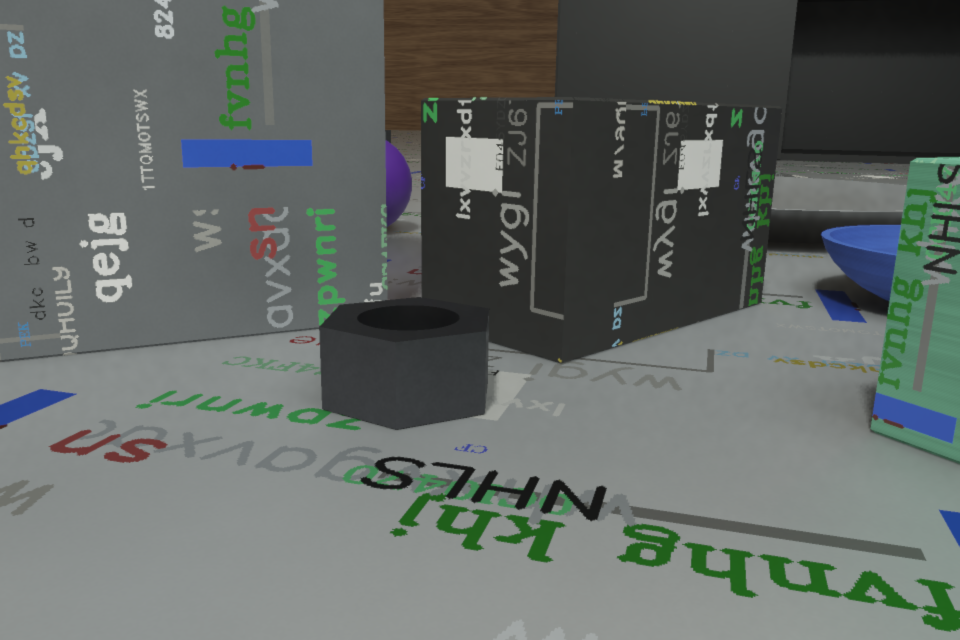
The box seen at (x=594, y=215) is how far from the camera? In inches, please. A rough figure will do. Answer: 9
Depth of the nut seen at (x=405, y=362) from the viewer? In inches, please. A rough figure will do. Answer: 7
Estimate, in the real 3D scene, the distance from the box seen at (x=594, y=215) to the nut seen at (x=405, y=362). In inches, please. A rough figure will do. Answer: 3
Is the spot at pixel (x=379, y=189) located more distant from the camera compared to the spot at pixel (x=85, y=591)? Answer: yes
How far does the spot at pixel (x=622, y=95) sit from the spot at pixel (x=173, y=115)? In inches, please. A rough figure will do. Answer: 53
